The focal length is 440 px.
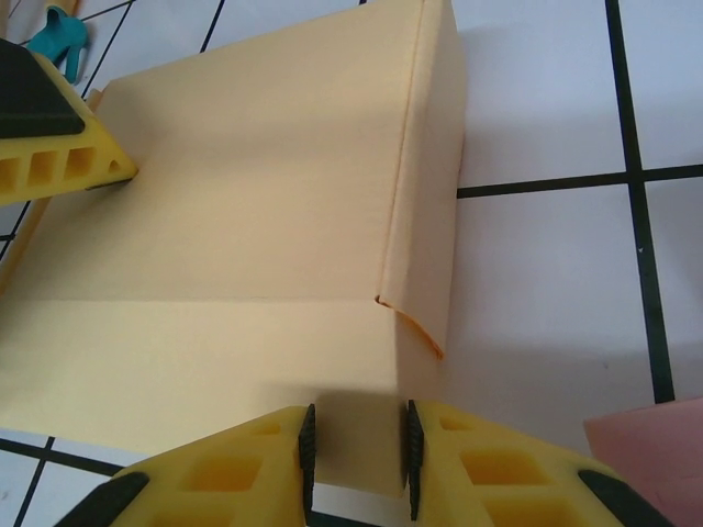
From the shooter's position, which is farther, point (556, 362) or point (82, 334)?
point (82, 334)

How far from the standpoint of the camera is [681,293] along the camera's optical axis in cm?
10.4

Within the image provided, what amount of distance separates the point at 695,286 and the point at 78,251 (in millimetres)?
186

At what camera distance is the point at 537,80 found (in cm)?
14.7

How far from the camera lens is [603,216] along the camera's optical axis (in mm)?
120

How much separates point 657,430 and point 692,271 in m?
0.042

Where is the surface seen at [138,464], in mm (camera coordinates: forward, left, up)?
(67, 33, -31)

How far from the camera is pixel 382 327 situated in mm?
94

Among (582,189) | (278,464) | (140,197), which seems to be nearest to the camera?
(278,464)

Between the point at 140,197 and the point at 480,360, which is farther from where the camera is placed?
the point at 140,197

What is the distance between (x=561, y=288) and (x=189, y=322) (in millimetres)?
101

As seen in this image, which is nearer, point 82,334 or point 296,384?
point 296,384

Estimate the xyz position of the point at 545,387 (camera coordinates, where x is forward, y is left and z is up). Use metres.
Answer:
(0.108, -0.048, -0.030)

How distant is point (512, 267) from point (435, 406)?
0.055m

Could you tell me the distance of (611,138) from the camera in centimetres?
12.8

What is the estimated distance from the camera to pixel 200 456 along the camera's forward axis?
6.9cm

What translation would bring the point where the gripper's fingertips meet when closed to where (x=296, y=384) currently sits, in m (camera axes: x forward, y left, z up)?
(0.005, 0.015, 0.008)

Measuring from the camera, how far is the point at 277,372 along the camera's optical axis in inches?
4.00

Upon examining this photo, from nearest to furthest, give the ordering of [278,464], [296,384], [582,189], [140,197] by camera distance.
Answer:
[278,464] < [296,384] < [582,189] < [140,197]

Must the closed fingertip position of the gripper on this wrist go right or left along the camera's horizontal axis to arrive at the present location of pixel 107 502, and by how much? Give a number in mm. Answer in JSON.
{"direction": "left", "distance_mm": 34}

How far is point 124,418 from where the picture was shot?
11.8 centimetres

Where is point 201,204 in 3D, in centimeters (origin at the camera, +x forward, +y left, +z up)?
(13.4, 4.6, 2.0)

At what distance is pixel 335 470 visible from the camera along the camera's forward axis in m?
0.089

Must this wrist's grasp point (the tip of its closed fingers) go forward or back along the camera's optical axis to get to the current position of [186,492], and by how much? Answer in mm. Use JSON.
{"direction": "back", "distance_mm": 34}

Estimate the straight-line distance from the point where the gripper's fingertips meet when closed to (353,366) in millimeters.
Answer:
13

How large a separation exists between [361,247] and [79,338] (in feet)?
0.318

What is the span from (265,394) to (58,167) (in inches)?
3.33
